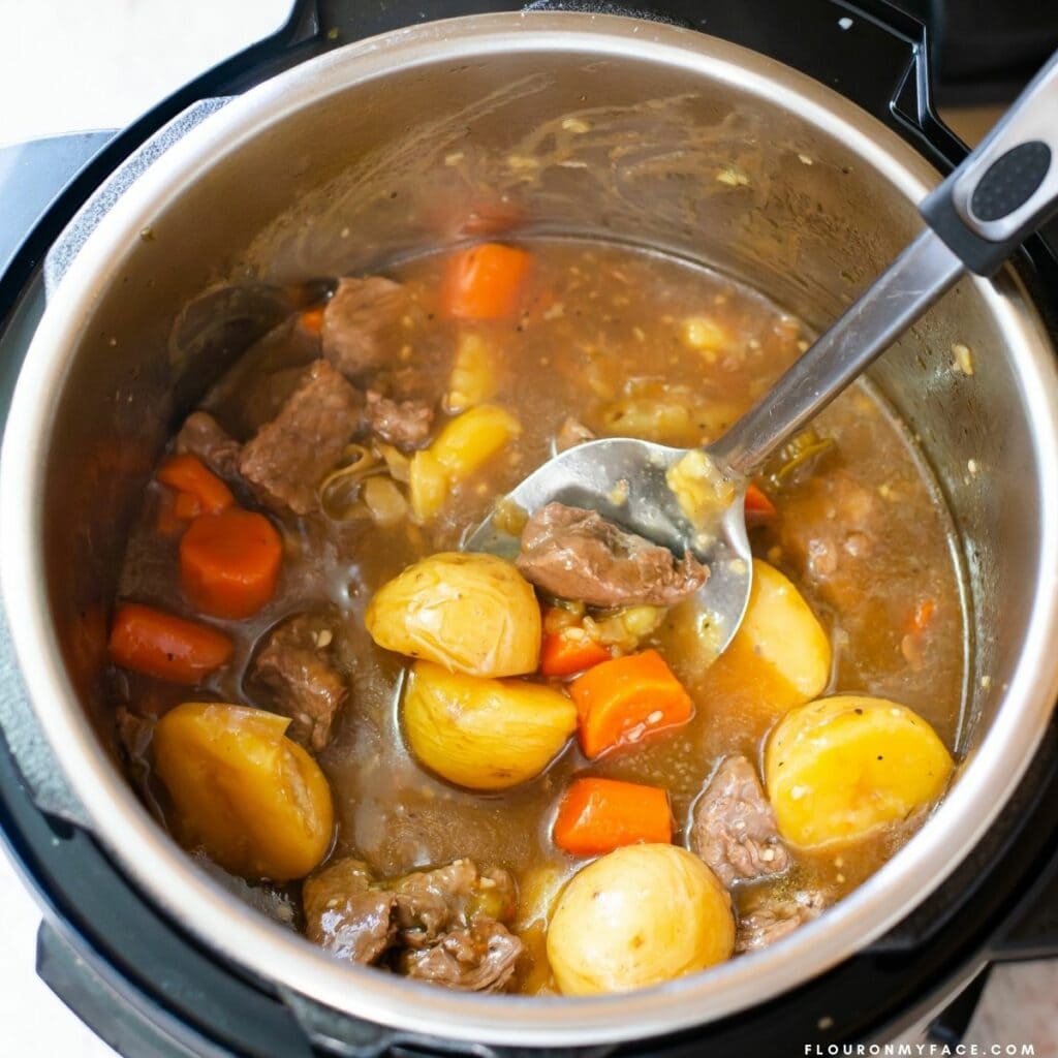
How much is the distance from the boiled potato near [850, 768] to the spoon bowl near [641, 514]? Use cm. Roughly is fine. 8 centimeters
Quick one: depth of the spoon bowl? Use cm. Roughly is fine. 43 centimeters
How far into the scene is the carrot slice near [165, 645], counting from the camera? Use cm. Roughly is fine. 41 centimeters
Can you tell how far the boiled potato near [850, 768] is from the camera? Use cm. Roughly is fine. 39 centimeters
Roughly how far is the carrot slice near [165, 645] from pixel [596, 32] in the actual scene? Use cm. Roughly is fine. 17 centimeters
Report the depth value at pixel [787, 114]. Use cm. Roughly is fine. 39 centimeters
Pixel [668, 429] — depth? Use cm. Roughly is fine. 44 centimeters
